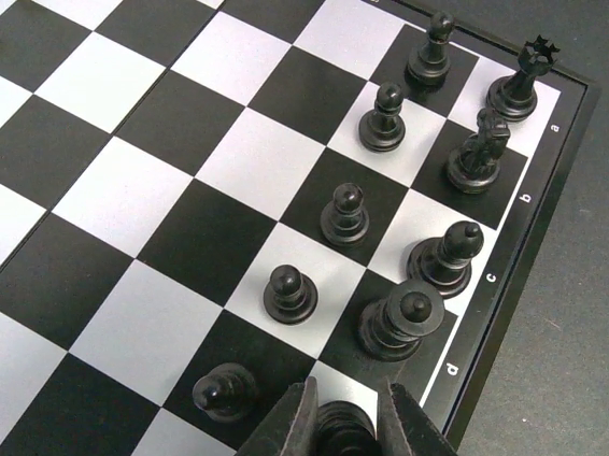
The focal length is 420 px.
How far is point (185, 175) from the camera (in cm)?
13.6
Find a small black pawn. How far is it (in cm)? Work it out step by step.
Pixel: (381, 126)
Opposite edges: (381, 85), (381, 151)
Apparent size = 151 − 85 = 66 px
Physical size ≈ 2.2 cm
Distance = focal length × physical size ÷ apparent size = 420 × 2.2 ÷ 66 = 14.0 cm
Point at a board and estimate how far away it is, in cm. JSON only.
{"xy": [180, 142], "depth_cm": 14.0}
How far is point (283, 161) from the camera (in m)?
0.14
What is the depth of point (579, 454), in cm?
13.3
